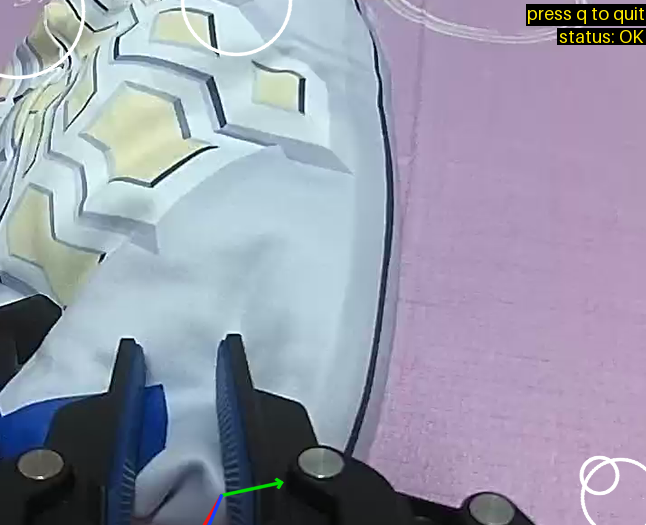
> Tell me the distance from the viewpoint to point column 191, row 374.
0.121 metres.
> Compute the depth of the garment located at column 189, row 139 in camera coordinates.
0.156 metres.
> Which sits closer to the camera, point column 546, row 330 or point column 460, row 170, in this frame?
Point column 546, row 330.
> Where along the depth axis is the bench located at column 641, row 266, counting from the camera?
0.186 metres.
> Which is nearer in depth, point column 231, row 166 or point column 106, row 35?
Point column 231, row 166.
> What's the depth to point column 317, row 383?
0.125 metres.
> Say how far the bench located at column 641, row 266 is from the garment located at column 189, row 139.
0.169 metres.
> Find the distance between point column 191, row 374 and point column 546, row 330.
0.115 metres.
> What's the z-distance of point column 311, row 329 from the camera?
0.131 metres.
